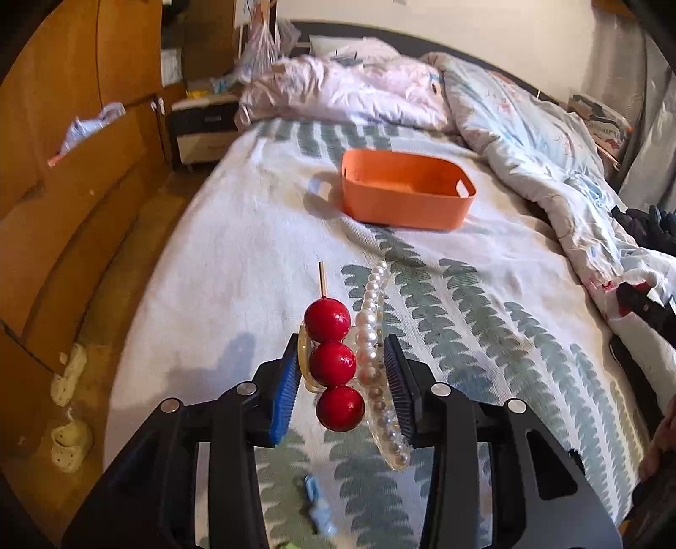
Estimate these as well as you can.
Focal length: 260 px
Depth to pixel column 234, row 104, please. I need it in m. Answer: 0.988 m.
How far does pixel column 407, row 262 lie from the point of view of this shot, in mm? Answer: It's about 312 mm away.
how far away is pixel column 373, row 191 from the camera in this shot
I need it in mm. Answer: Around 321 mm.
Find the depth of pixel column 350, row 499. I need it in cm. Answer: Roughly 14.5 cm.
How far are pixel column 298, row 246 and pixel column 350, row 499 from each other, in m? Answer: Just about 0.273 m.
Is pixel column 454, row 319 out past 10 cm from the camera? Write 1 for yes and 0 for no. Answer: 1
